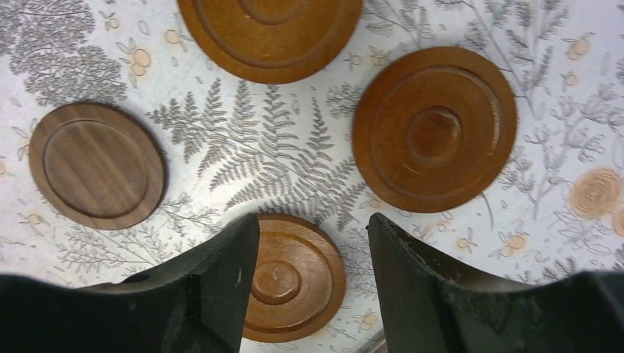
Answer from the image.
The spot at x=96, y=155 sits 8.3in from the camera.
The spot at x=285, y=150 sits 8.6in from the camera.
The spot at x=101, y=126 sits 8.1in from the camera.
The spot at x=600, y=242 sits 9.7in from the camera.
The spot at x=497, y=43 sits 7.9in from the camera.
The spot at x=466, y=90 sits 7.9in from the camera.
